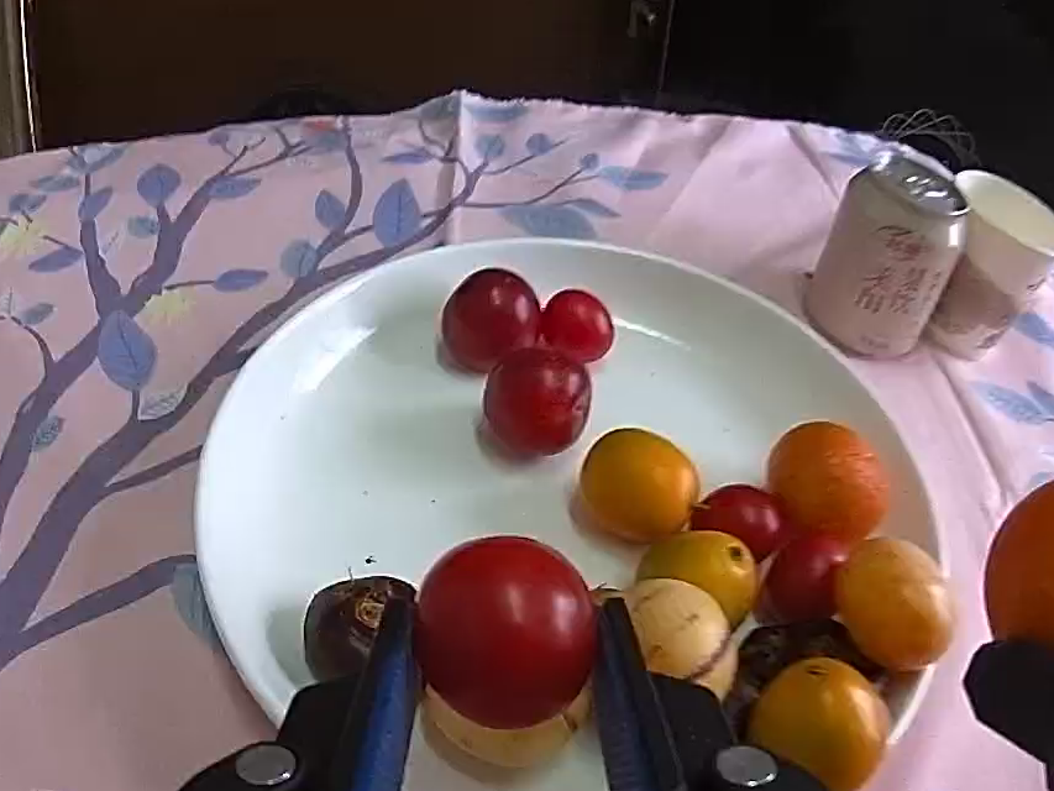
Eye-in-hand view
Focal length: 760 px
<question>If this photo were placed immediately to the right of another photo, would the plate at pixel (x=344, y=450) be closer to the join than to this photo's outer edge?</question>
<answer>yes</answer>
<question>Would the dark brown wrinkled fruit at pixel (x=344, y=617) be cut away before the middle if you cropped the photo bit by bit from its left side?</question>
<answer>yes</answer>
